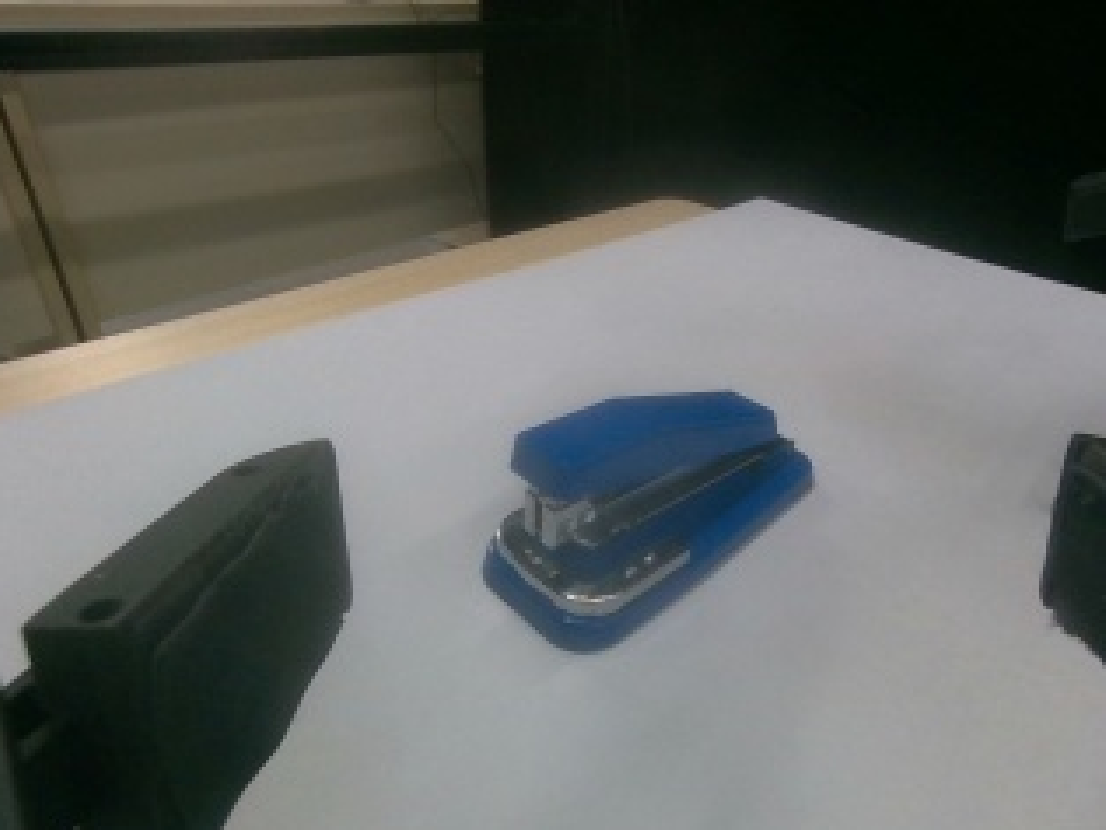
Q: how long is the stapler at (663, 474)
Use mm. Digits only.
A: 111
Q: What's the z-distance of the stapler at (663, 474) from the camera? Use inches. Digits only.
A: 10.0
